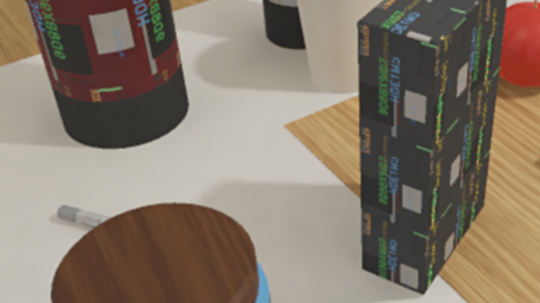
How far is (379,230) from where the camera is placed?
42.2 centimetres

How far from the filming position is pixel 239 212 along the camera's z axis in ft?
1.643

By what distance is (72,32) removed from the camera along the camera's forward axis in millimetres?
506

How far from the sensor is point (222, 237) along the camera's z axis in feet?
0.918

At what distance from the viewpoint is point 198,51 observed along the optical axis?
655 mm

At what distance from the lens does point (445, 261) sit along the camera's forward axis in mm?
446

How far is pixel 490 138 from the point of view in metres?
0.444

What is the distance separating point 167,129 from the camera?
0.569 m
